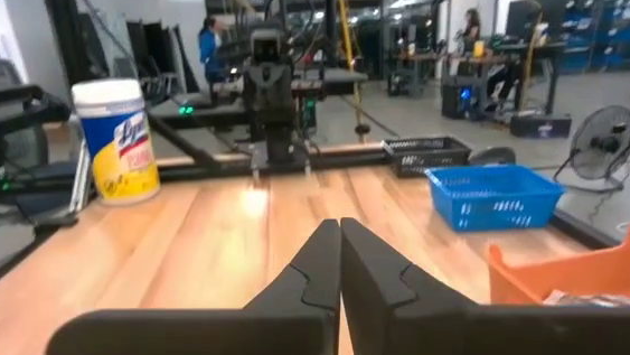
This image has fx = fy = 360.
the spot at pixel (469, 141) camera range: 400cm
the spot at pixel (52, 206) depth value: 73cm
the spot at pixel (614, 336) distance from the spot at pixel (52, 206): 90cm
